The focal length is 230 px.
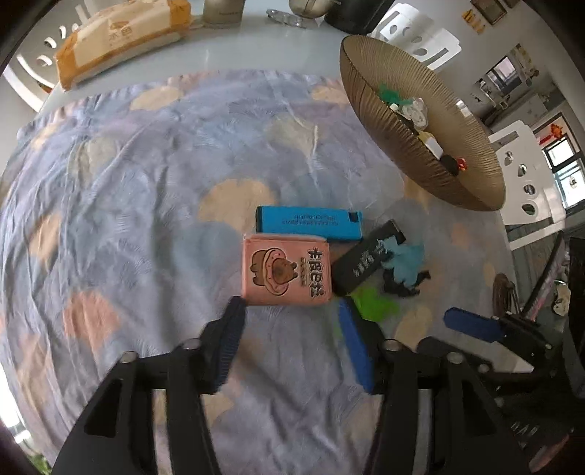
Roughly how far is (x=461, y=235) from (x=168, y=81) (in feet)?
1.263

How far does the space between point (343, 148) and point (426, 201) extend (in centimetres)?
11.2

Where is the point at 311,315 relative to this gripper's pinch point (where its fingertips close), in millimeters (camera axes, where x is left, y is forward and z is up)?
(-15, 17, -14)

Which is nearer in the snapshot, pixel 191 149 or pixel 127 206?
pixel 127 206

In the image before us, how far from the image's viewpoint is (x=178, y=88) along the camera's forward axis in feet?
0.540

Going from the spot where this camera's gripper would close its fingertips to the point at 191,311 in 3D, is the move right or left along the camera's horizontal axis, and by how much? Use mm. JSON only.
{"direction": "left", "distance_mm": 61}

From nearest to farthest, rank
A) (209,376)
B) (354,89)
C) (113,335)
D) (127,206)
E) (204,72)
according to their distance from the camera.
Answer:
(209,376), (113,335), (127,206), (354,89), (204,72)

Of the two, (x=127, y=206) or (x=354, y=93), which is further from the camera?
(x=354, y=93)

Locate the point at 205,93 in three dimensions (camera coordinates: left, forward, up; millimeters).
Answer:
(81, 171, 146)

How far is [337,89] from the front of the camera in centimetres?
22.6

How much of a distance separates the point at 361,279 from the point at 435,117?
300mm

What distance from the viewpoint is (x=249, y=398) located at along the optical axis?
0.120m

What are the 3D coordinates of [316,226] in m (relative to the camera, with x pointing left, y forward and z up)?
(-0.019, 0.154, 0.012)

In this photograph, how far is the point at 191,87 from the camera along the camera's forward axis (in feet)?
0.554

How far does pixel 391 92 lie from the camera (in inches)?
9.17

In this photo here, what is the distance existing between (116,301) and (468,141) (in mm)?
446

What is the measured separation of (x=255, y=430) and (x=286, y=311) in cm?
9.1

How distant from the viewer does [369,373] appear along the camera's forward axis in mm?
67

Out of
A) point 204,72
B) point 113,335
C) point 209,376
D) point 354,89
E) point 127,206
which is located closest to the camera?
point 209,376

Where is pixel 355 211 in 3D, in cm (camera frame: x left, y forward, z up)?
(-5.1, 16.8, 2.5)

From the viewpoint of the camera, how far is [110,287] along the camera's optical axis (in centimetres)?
11.2

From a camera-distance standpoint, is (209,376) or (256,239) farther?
(256,239)

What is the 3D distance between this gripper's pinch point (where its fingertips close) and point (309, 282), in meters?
0.017

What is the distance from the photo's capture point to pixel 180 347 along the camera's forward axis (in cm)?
7.3

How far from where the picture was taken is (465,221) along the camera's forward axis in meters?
0.236

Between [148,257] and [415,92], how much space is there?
394mm

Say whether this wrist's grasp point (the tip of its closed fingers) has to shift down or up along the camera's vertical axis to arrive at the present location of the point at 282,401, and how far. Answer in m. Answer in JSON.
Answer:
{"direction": "down", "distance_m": 0.072}
